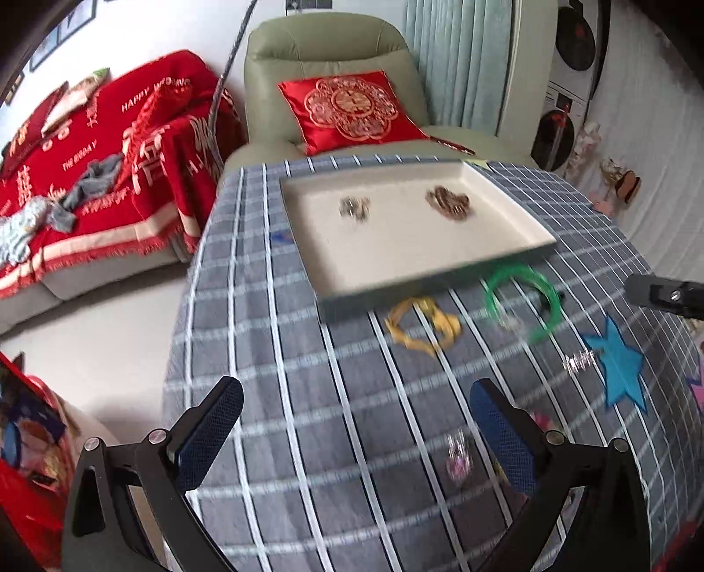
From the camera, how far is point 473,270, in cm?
22.4
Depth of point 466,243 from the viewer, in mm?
279
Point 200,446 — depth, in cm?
6.7
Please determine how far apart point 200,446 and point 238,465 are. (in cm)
10.2
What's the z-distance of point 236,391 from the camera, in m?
0.097
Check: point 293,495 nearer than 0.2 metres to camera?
Yes.
